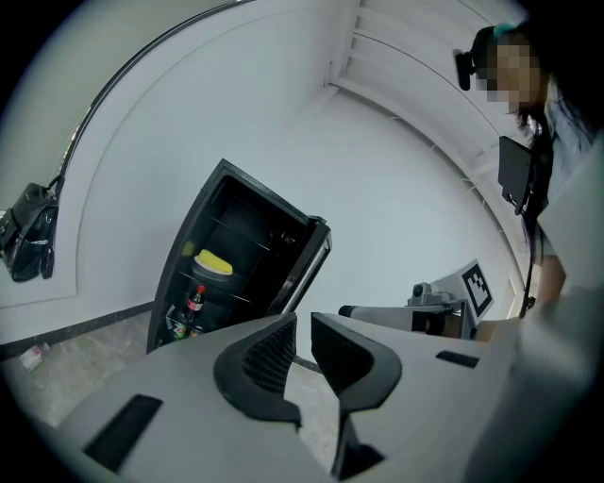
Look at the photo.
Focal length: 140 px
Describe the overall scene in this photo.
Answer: A gripper with dark jaws points toward a small black fridge standing open against a plain white wall, with a few items on its shelves. A person stands at the right with their face blurred out, near a device bearing a black and white square marker. A black bag hangs at the left.
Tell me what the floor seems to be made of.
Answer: Grey stone or marble-look tile
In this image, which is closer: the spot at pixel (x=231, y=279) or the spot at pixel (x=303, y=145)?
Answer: The spot at pixel (x=231, y=279)
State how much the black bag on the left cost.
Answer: I can't tell the bag's price from the photo.
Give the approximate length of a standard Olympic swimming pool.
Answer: 50 metres
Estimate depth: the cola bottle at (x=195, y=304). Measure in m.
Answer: Approx. 0.443 m
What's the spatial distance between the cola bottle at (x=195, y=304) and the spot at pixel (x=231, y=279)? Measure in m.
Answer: Approx. 0.248 m
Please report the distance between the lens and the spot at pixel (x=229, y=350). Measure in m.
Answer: Approx. 0.054 m
